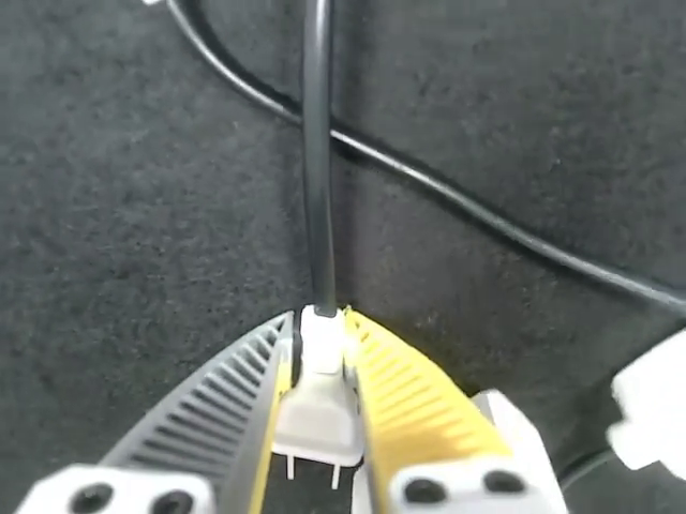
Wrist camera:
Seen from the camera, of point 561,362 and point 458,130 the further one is point 561,362.
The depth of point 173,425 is 3.5 in.
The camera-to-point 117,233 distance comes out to 5.0 in.
